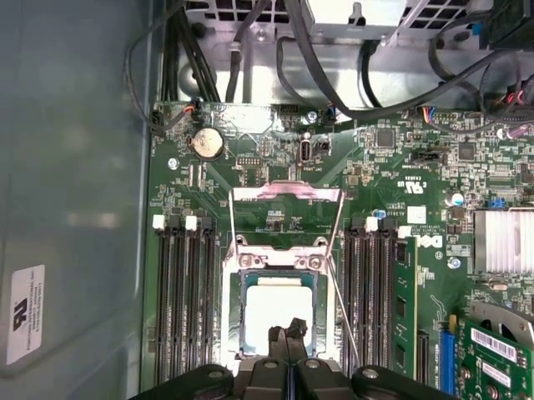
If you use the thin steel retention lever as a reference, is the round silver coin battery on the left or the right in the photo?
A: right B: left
B
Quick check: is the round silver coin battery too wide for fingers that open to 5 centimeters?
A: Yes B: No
B
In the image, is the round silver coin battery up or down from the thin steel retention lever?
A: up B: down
A
